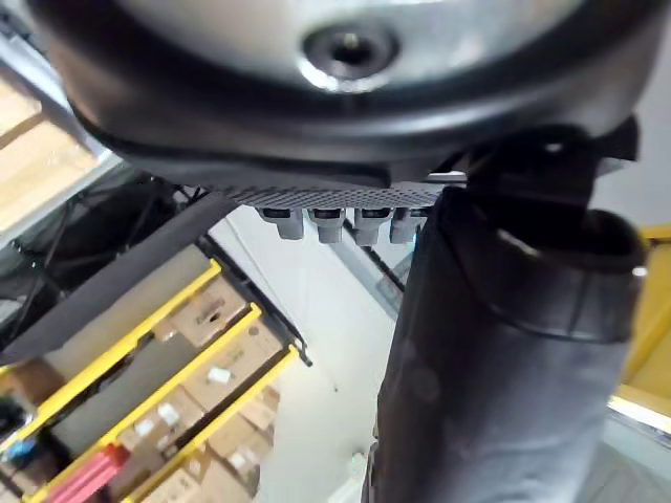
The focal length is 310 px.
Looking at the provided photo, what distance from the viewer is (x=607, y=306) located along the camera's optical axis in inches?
1.75

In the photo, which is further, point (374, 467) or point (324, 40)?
point (374, 467)

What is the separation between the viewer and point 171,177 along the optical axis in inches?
2.45

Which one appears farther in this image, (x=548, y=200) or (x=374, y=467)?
(x=374, y=467)

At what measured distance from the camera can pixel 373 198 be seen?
0.265ft

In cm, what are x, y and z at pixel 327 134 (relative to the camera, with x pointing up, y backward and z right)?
(2.1, -4.9, -0.3)

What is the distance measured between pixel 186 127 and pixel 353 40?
29mm

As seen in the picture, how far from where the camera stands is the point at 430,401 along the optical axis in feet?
0.190

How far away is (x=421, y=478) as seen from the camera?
2.45 inches

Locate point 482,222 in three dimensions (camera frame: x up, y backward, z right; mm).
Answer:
(7, -49, 21)

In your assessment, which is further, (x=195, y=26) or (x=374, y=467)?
(x=374, y=467)

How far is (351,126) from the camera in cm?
4.9

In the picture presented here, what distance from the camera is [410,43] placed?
41 millimetres

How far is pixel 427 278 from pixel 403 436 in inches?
1.32

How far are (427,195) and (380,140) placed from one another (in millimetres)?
30

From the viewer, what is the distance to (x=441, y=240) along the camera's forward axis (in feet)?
0.179

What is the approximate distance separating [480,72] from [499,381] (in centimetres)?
4.6

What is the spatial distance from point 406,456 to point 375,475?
0.065ft

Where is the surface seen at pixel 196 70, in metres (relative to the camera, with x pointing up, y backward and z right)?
(0.028, -0.045, -0.022)

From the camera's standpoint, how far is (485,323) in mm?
49

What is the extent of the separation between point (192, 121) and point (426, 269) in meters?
0.046
